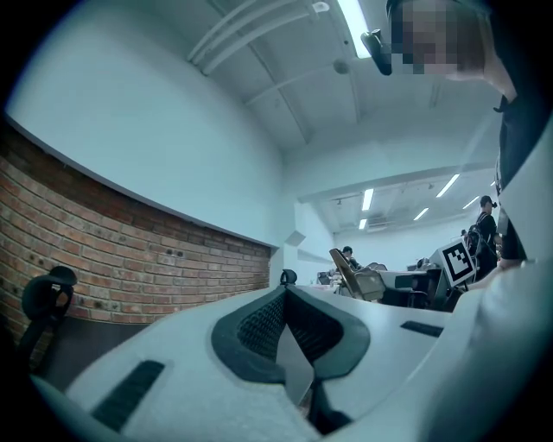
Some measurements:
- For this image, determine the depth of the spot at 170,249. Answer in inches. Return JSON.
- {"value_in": 26.4}
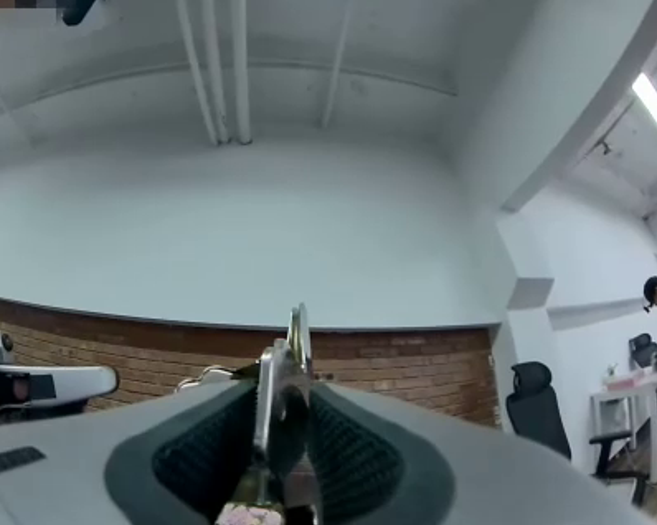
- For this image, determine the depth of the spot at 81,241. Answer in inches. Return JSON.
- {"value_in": 42.6}
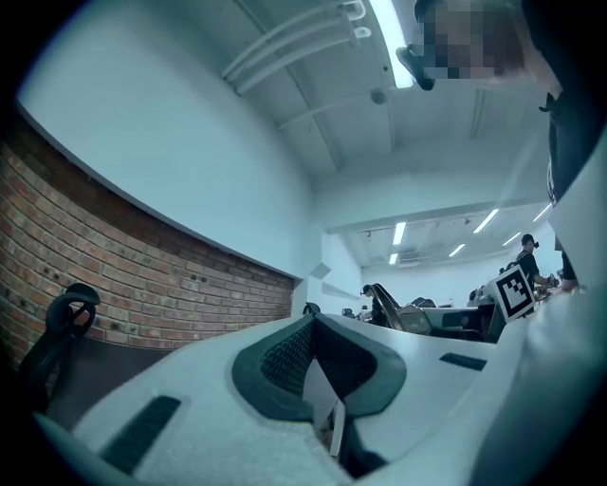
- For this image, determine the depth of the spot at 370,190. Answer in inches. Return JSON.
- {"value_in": 73.4}
